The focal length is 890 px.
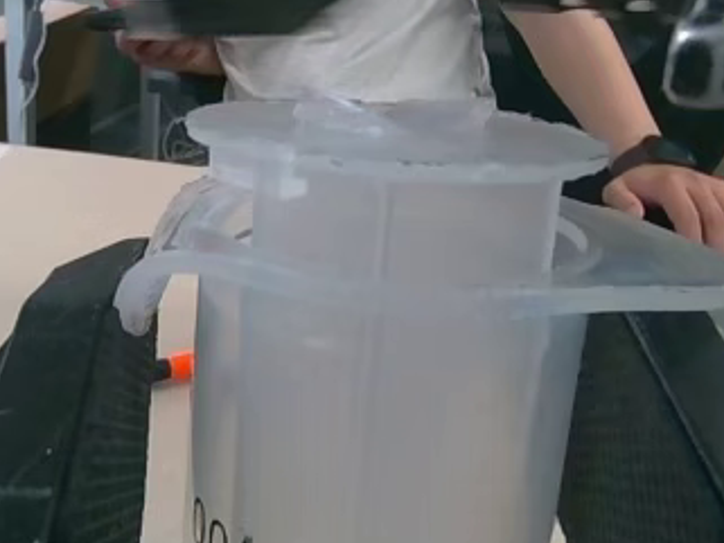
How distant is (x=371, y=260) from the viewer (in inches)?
3.02

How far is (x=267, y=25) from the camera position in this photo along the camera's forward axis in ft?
0.31

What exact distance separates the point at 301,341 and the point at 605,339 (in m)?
0.03

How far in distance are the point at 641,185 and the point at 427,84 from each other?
27.5cm

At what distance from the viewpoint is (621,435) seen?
78mm

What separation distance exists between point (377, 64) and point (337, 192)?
2.945ft

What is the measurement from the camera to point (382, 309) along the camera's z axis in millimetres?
77

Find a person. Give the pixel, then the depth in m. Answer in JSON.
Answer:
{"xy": [434, 10], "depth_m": 0.952}

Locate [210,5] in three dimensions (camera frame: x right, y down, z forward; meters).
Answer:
(-0.015, -0.026, 0.083)

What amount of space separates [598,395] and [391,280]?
2.2 cm

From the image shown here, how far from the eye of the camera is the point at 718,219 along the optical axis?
779 millimetres

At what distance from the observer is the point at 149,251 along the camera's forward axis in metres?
0.08

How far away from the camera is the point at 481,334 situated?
77 millimetres

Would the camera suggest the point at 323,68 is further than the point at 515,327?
Yes

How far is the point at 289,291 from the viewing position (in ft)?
0.25

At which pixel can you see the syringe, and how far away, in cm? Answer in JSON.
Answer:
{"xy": [366, 417], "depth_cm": 7.9}

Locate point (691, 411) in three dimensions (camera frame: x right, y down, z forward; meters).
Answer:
(0.024, 0.010, 0.068)

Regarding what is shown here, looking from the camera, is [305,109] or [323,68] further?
[323,68]
